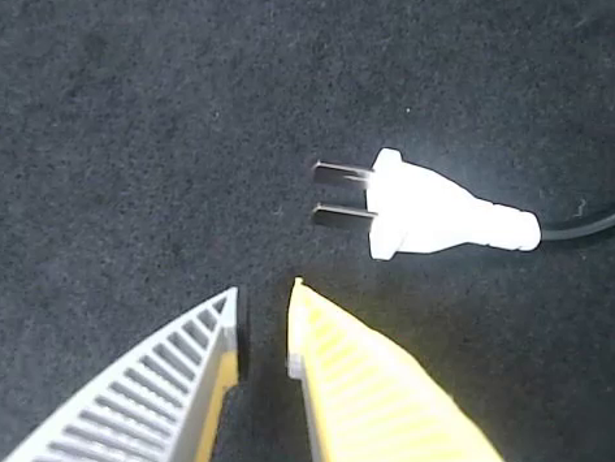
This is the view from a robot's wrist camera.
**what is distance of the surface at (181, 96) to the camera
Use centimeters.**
14.5 cm

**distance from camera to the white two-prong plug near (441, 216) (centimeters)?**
13.3 cm

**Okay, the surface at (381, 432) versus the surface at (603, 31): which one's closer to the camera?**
the surface at (381, 432)

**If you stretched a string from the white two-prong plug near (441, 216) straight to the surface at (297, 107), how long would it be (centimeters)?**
4.4 cm

